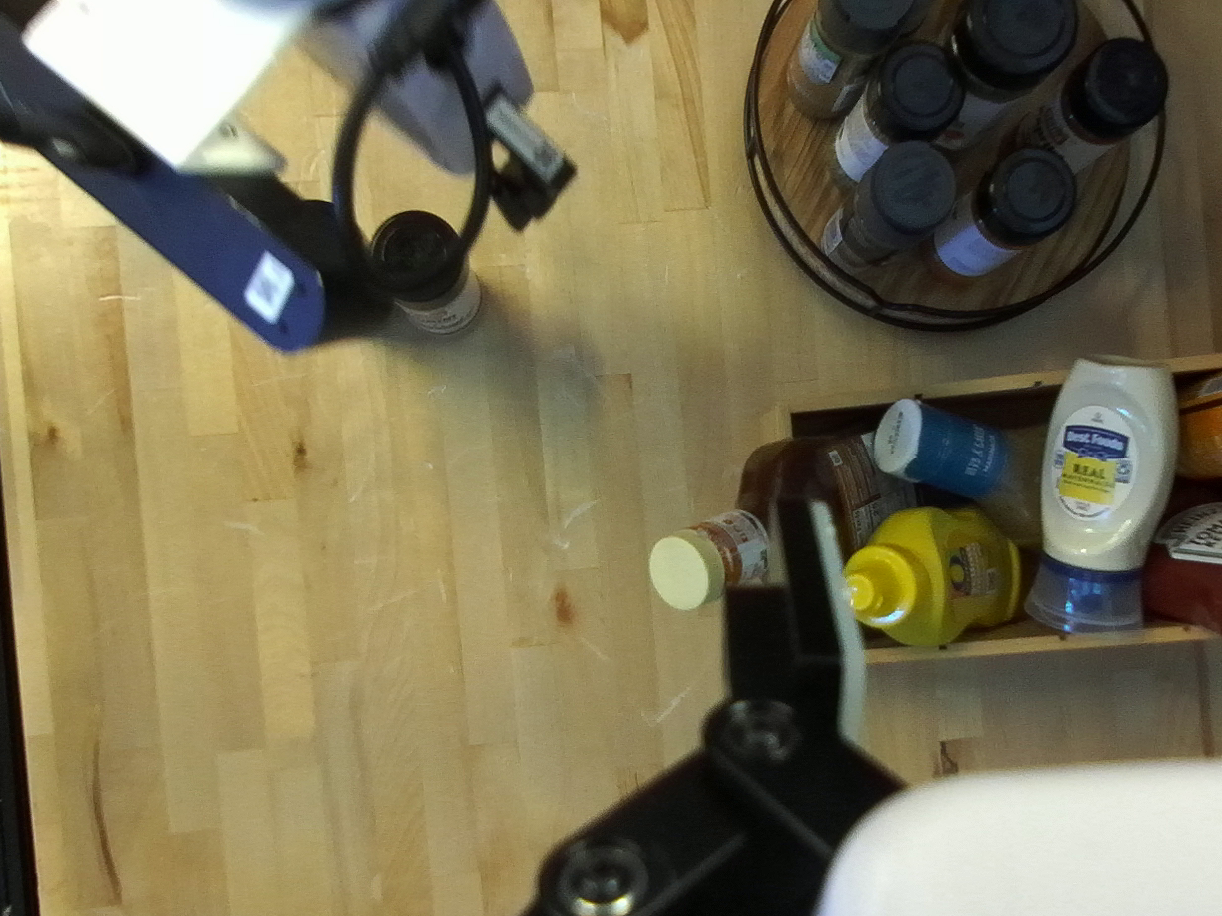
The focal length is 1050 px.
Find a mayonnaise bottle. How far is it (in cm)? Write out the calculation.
Position in the image: (1112, 421)
Edge pixels: (1084, 631), (1125, 358)
Size in the image = sqrt((1125 - 1084)**2 + (631 - 358)**2) = 276 px
True size ~ 13.8 cm
Depth = focal length * true size / size in the image = 1050 * 13.8 / 276 = 52.5 cm
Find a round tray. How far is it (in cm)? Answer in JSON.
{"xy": [899, 290], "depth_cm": 61.4}
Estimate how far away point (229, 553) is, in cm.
59.9
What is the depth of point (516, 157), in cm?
38.9
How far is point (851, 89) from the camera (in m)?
0.565
